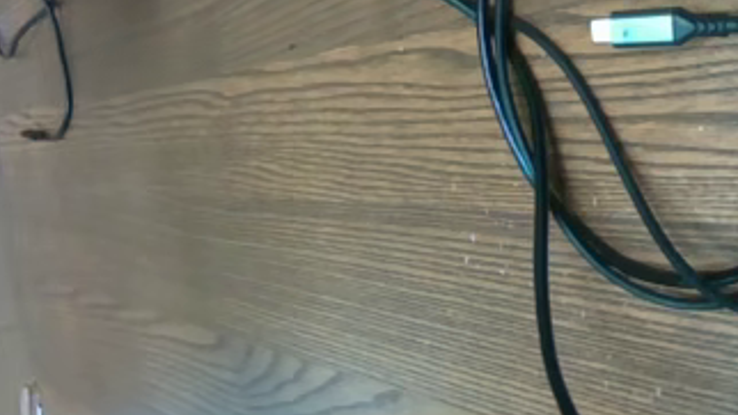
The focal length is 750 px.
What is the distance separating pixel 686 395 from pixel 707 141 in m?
0.09

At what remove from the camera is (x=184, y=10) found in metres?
0.48

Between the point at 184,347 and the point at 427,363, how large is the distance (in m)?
0.26

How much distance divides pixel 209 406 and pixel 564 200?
1.159 ft

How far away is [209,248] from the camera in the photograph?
49.8cm

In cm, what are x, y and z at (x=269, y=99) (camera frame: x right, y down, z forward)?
(-5.1, -5.8, 41.7)

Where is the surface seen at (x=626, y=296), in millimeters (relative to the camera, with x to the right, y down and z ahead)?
(90, 31, 248)

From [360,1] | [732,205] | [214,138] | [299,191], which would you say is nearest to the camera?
[732,205]

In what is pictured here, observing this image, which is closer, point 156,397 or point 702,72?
point 702,72

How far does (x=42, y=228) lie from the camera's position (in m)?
0.77

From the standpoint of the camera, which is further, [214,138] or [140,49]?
[140,49]

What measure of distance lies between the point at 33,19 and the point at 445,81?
51.8 centimetres

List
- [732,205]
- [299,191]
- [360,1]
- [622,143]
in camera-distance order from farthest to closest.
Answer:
[299,191]
[360,1]
[622,143]
[732,205]

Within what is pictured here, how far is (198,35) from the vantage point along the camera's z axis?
0.47m

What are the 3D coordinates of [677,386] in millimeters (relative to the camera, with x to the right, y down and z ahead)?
(104, 61, 236)

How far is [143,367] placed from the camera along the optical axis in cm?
62.3

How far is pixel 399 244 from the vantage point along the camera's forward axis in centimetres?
34.5

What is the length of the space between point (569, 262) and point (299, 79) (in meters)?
0.19

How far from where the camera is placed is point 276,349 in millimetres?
450

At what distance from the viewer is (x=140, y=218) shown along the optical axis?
0.58 meters

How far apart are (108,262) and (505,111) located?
0.46m

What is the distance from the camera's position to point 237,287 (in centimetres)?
47.7

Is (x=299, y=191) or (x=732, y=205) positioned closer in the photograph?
(x=732, y=205)
